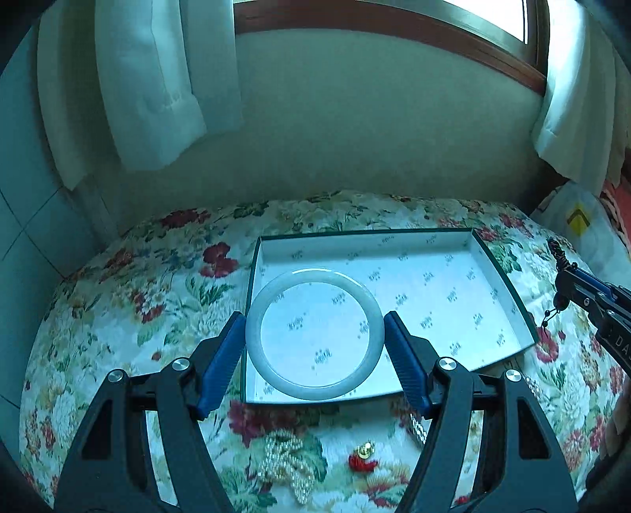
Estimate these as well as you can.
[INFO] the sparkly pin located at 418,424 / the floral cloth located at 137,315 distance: 35.8 cm
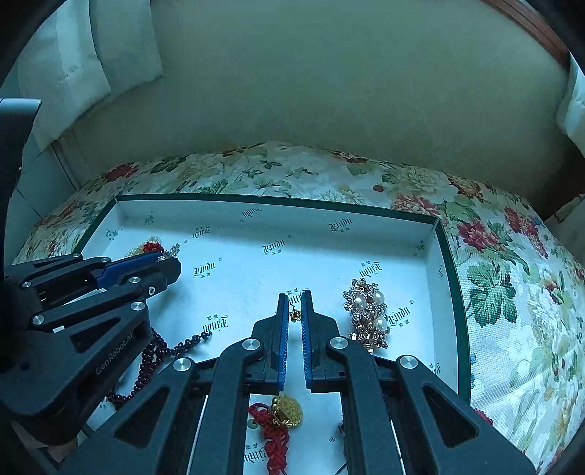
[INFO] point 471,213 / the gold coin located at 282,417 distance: 30.6 cm
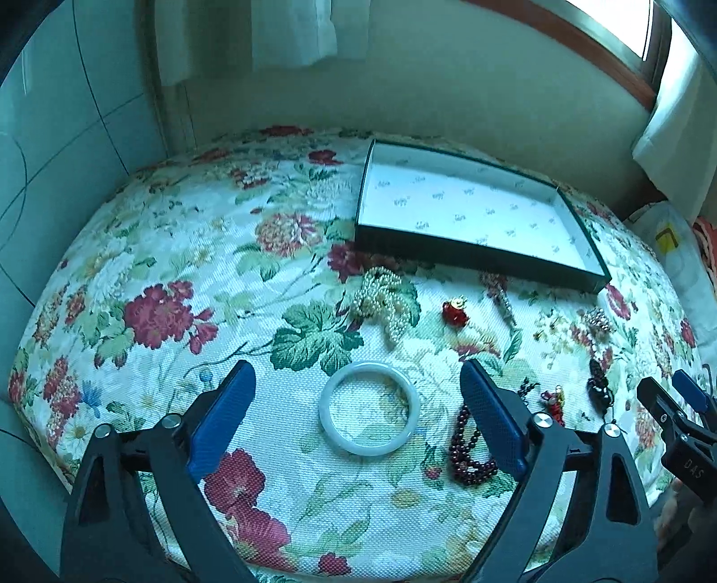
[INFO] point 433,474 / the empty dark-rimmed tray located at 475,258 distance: 19.9 cm
